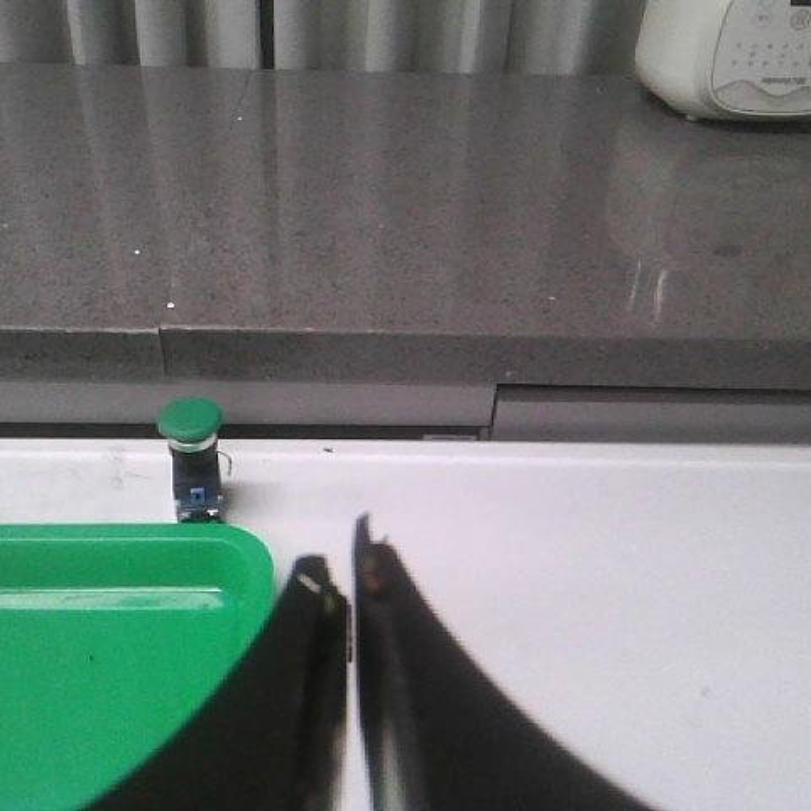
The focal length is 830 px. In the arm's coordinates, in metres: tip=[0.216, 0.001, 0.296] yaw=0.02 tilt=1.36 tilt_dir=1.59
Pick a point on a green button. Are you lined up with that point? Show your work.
Green button: at (193, 453)
Spot straight below the gripper: below the picture
Gap right in the picture: about -0.093 m
Gap up in the picture: about 0.311 m
Picture right, in the arm's axes = (cos(yaw), sin(yaw)) = (cos(0.02), sin(0.02)) = (1.000, 0.020)
Picture up, in the arm's axes = (-sin(yaw), cos(yaw)) = (-0.020, 1.000)
Move = gap right * picture right + gap up * picture up = -0.093 * (1.000, 0.020) + 0.311 * (-0.020, 1.000) = (-0.099, 0.309) m
Target = tip + move = (0.216, 0.001) + (-0.099, 0.309) = (0.117, 0.310) m
Length of the move = sqrt((-0.099)^2 + 0.309^2) = 0.324 m
Lined up (within 0.02 m)? 0.324 >= 0.02, so no
